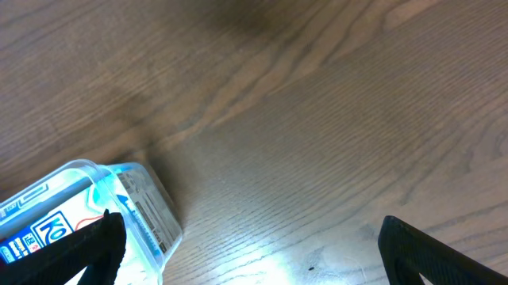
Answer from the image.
Lateral shift needed to align the end effector with the container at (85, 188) in cm?
Answer: left: 18.3
Given the gripper's current pointing direction, how far ahead of the fingertips is the container in cm?
Answer: 16.0
